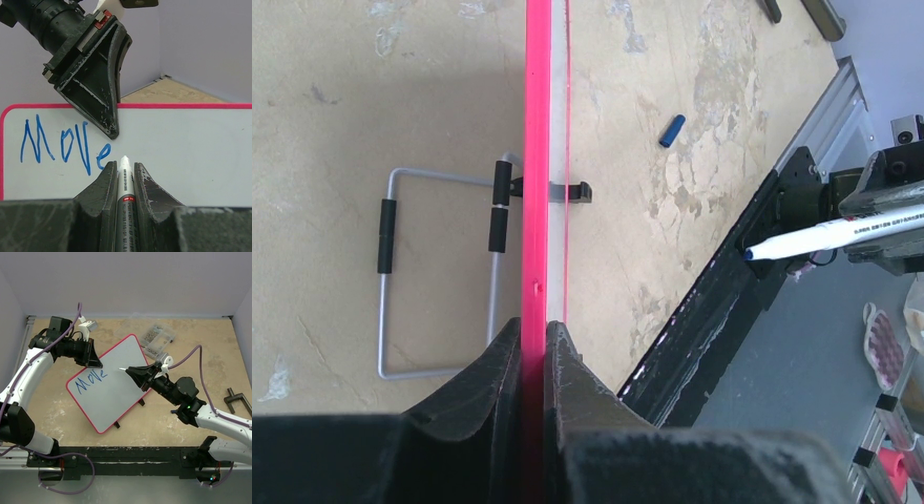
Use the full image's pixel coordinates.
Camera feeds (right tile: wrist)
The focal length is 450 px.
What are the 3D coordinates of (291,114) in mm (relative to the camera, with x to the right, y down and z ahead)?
(-191, -89, 277)

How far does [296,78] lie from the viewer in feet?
0.912

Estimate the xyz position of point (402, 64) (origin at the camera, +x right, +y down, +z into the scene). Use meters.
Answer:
(-0.134, -0.135, 0.318)

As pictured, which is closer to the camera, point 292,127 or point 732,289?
point 292,127

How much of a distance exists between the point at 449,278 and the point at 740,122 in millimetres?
404

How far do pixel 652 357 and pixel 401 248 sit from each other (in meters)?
0.285

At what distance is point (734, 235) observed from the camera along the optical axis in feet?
1.843

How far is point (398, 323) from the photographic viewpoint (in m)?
0.323

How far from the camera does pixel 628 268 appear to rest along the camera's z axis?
0.461m

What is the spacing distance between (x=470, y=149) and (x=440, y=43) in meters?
0.081

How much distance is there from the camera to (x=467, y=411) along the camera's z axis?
0.246ft

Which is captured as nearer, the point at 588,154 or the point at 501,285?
the point at 501,285

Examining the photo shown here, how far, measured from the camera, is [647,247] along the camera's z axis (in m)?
0.475

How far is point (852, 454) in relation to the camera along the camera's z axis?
2.565 feet

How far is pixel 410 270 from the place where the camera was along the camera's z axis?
0.326m

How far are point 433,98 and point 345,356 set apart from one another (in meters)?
0.197

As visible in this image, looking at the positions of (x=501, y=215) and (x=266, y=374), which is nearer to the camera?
(x=266, y=374)
